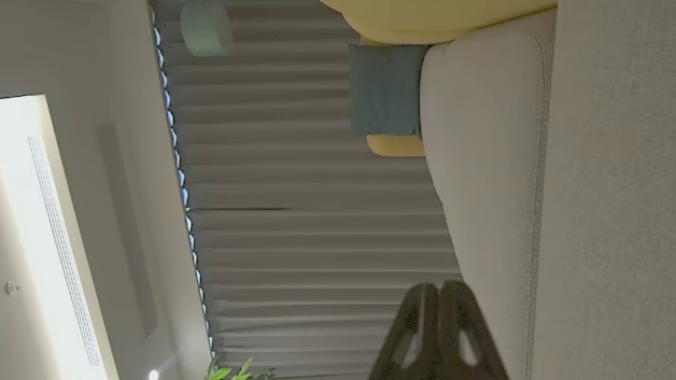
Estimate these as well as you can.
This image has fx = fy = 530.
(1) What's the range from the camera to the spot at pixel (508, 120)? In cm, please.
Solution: The camera is 66.4 cm from the spot at pixel (508, 120).
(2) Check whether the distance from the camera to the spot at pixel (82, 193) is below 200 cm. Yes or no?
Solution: no
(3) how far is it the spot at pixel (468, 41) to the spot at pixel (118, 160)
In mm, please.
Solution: Close to 3383 mm.
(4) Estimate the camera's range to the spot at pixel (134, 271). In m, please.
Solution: Roughly 4.102 m from the viewpoint.
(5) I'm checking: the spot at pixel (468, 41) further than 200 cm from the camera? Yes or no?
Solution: no
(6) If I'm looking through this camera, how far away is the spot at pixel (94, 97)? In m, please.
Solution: Estimated at 3.726 m.
